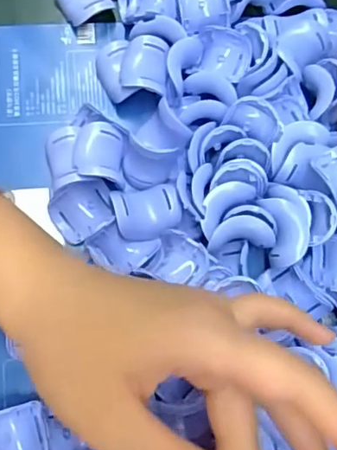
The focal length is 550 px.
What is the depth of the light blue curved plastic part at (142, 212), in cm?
31.1
